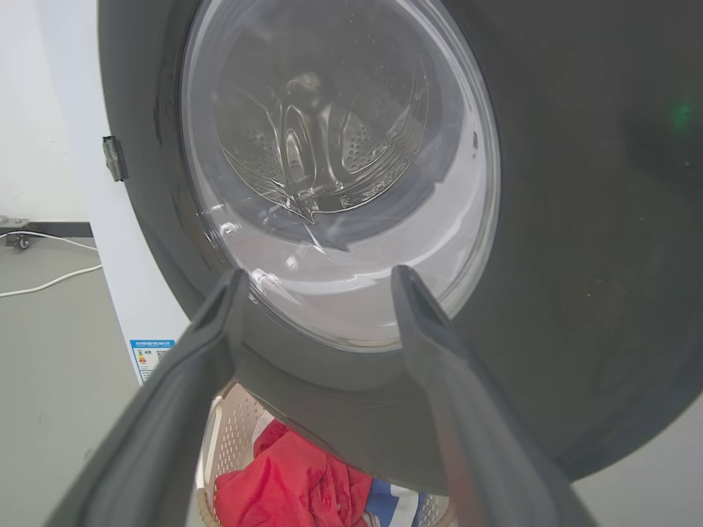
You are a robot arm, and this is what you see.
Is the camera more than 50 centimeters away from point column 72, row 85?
no

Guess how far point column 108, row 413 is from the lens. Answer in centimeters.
Depth: 59.8 centimeters.

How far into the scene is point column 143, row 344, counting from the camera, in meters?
Somewhere near 0.558 meters.

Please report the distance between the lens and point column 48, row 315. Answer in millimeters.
Its depth is about 774 millimeters.

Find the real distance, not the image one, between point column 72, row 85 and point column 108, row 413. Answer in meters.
My estimate is 0.524 meters.

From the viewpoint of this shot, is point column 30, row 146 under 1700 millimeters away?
yes

